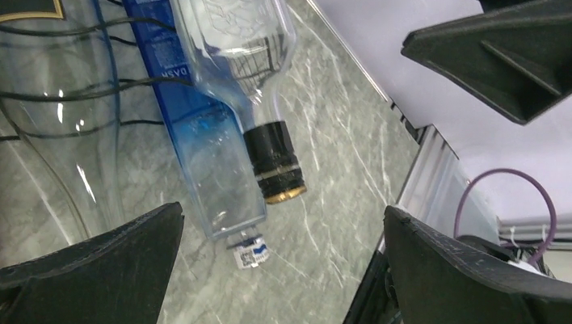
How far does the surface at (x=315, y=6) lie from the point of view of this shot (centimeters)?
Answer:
51.0 cm
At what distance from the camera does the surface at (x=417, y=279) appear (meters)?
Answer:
0.106 m
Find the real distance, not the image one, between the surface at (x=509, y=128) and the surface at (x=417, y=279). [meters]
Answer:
0.557 m
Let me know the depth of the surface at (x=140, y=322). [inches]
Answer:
4.4 in
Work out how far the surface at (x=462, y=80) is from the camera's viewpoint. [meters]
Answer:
0.181 m
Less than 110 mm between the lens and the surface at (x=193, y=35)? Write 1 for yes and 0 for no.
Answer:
0
